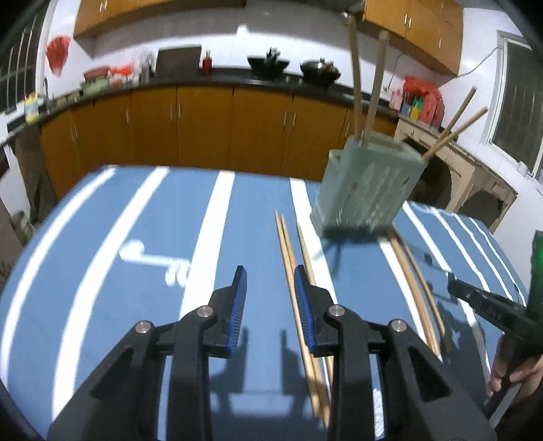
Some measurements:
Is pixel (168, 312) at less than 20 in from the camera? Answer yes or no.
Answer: Yes.
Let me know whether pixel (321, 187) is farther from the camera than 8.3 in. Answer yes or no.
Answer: Yes.
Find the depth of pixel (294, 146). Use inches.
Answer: 54.6
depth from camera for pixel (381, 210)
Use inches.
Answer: 10.7
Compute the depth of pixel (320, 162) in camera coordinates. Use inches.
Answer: 58.1
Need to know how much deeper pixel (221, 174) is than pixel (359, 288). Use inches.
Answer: 5.9
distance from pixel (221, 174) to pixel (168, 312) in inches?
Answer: 10.7
